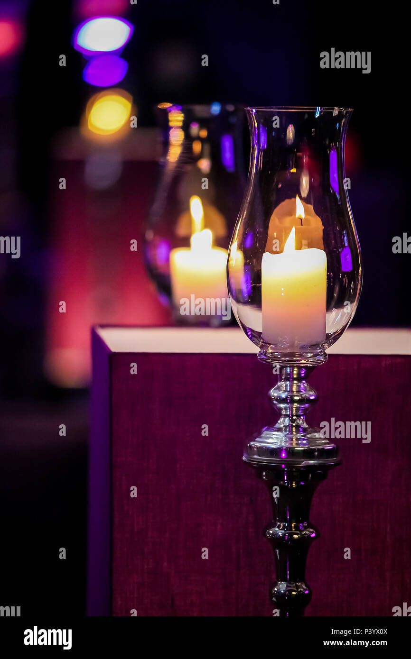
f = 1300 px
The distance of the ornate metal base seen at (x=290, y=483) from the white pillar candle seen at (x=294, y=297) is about 0.21 metres.
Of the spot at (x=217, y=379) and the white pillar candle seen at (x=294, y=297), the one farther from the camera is the spot at (x=217, y=379).
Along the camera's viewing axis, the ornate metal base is 1.47 metres out.
